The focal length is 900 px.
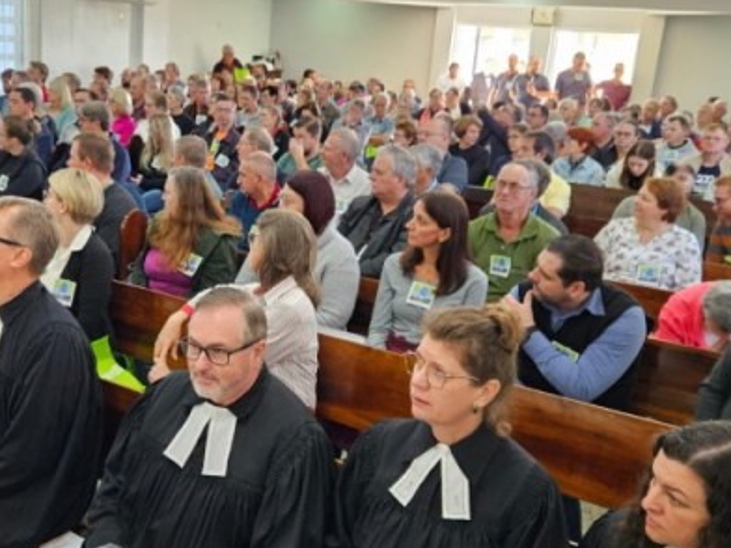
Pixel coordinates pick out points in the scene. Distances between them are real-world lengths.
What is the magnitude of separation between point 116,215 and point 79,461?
210 cm

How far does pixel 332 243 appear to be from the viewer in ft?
12.3

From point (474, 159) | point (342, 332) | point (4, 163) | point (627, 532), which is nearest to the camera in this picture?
point (627, 532)

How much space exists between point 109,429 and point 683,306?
2295mm

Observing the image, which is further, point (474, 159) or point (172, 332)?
point (474, 159)

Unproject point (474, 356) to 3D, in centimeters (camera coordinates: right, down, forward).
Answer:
(23, 17, 194)

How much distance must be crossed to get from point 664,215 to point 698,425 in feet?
9.44

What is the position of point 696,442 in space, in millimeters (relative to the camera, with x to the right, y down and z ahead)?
(633, 326, 1833)

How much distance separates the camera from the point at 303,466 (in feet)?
6.83

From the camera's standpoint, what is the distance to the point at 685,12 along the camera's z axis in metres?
13.6

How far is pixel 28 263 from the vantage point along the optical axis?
2392 millimetres

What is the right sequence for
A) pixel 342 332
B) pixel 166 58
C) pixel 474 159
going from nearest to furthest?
pixel 342 332 < pixel 474 159 < pixel 166 58

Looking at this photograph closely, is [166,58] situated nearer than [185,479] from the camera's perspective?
No

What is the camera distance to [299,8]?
17638 mm

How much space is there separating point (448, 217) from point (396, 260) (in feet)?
1.00

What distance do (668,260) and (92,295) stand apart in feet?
9.09

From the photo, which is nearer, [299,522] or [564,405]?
[299,522]

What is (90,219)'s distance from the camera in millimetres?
3489

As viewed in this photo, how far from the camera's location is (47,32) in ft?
38.4

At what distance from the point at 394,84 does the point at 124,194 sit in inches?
546

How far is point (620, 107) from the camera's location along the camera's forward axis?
50.8 ft

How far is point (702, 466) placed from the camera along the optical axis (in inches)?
70.9

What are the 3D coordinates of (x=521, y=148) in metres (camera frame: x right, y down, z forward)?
(1.14, -0.93, 6.85)
